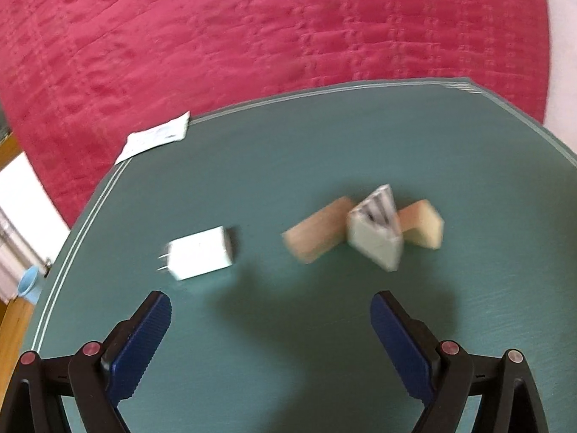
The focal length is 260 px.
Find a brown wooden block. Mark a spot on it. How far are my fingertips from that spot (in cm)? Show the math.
Where the fingertips would meet: pixel (272, 287), depth ≈ 13.1 cm
Brown wooden block: pixel (321, 231), depth ≈ 18.5 cm
Forward = object depth − fingertip depth = 18.5 − 13.1 = 5.4 cm
Right of the fingertips ≈ 3.5 cm
Down from the fingertips ≈ -2.6 cm
Distance = √(forward² + right² + down²) = √(5.4² + 3.5² + (-2.6)²) = 6.9 cm
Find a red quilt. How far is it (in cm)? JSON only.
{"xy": [113, 28], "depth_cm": 36.6}
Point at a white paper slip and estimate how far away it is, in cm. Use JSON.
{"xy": [139, 141], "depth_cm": 45.2}
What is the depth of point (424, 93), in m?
0.38
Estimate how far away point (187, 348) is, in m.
0.15
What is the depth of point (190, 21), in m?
0.39
